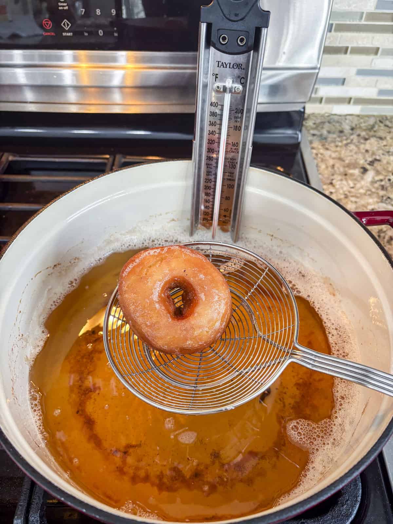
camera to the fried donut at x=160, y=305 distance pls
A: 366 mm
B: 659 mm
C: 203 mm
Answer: A: 366 mm
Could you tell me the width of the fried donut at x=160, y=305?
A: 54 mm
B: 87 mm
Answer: B: 87 mm
